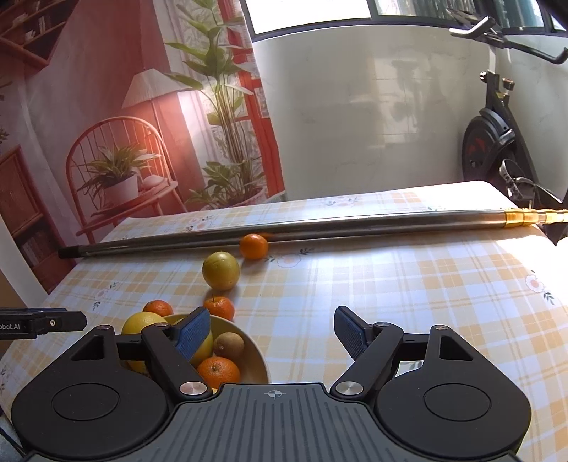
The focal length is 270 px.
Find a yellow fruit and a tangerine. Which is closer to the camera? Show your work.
Yellow fruit: pixel (222, 270), depth ≈ 30.7 cm
Tangerine: pixel (253, 246), depth ≈ 35.2 cm
Compare the depths: 30.7 < 35.2
Answer: yellow fruit
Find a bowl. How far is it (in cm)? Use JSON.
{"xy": [253, 368], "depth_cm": 20.7}
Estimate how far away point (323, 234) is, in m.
0.359
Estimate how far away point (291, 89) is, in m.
1.167
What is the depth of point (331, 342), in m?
0.232
